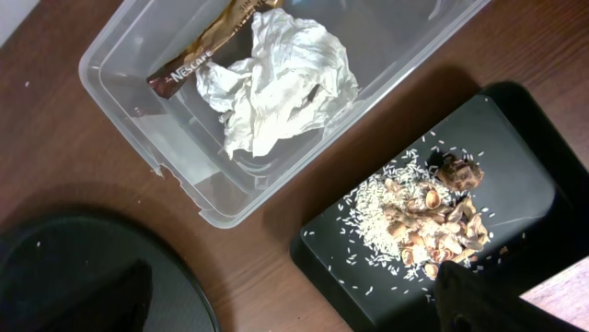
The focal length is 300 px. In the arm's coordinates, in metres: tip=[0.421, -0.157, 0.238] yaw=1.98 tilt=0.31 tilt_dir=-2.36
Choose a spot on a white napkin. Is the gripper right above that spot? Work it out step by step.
White napkin: pixel (260, 88)
Going straight down, the gripper lands at: (318, 166)
Error right in the picture ~ -0.055 m
Error up in the picture ~ 0.081 m
Picture right, in the arm's axes = (cos(yaw), sin(yaw)) = (cos(1.98), sin(1.98)) = (-0.398, 0.917)
Picture up, in the arm's axes = (-sin(yaw), cos(yaw)) = (-0.917, -0.398)
Move = error right * picture right + error up * picture up = -0.055 * (-0.398, 0.917) + 0.081 * (-0.917, -0.398) = (-0.052, -0.083) m
New position = tip + move = (0.421, -0.157) + (-0.052, -0.083) = (0.369, -0.240) m
Distance to move = sqrt((-0.052)**2 + (-0.083)**2) = 0.098 m
Lined up (within 0.02 m)? 0.098 >= 0.02, so no
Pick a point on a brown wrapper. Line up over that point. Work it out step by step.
Brown wrapper: pixel (167, 79)
Going straight down, the gripper lands at: (318, 166)
Error right in the picture ~ -0.151 m
Error up in the picture ~ 0.091 m
Picture right, in the arm's axes = (cos(yaw), sin(yaw)) = (cos(1.98), sin(1.98)) = (-0.398, 0.917)
Picture up, in the arm's axes = (-sin(yaw), cos(yaw)) = (-0.917, -0.398)
Move = error right * picture right + error up * picture up = -0.151 * (-0.398, 0.917) + 0.091 * (-0.917, -0.398) = (-0.023, -0.175) m
New position = tip + move = (0.421, -0.157) + (-0.023, -0.175) = (0.398, -0.332) m
Distance to move = sqrt((-0.023)**2 + (-0.175)**2) = 0.177 m
Lined up to begin with (within 0.02 m)? 0.177 >= 0.02, so no
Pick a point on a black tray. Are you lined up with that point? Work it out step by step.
Black tray: pixel (532, 190)
Going straight down, the gripper lands at: (318, 166)
Error right in the picture ~ 0.222 m
Error up in the picture ~ -0.020 m
Picture right, in the arm's axes = (cos(yaw), sin(yaw)) = (cos(1.98), sin(1.98)) = (-0.398, 0.917)
Picture up, in the arm's axes = (-sin(yaw), cos(yaw)) = (-0.917, -0.398)
Move = error right * picture right + error up * picture up = 0.222 * (-0.398, 0.917) + (-0.020) * (-0.917, -0.398) = (-0.070, 0.212) m
New position = tip + move = (0.421, -0.157) + (-0.070, 0.212) = (0.351, 0.055) m
Distance to move = sqrt((-0.070)**2 + 0.212**2) = 0.223 m
Lined up (within 0.02 m)? 0.223 >= 0.02, so no
